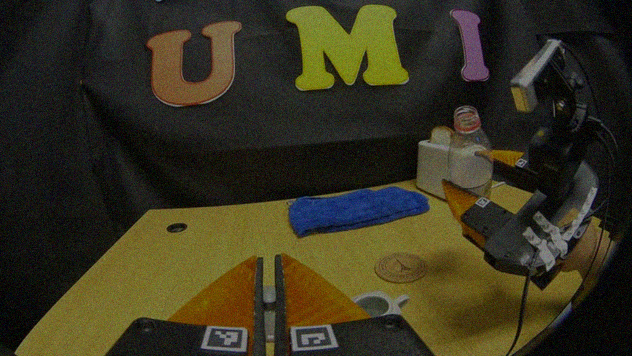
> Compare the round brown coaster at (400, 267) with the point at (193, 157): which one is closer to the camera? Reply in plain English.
The round brown coaster at (400, 267) is closest.
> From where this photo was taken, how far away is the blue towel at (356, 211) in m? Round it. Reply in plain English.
The blue towel at (356, 211) sits about 0.58 m away.
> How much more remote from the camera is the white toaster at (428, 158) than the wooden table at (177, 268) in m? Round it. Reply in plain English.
0.29 m farther.
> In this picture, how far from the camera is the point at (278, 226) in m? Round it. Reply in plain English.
0.59 m from the camera.
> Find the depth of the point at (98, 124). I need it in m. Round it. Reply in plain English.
I'd say 0.56 m.
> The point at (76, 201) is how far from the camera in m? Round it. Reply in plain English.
Its depth is about 0.51 m.
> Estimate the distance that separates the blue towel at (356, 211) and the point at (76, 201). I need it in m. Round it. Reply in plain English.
About 0.80 m.
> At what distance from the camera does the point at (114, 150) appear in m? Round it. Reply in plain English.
Around 0.62 m.
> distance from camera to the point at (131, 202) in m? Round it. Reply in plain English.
Roughly 0.67 m from the viewpoint.
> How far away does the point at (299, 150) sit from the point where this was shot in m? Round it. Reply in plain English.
Its depth is about 0.70 m.
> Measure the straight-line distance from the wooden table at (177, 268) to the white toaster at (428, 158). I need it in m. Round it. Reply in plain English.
Roughly 0.69 m in a straight line.
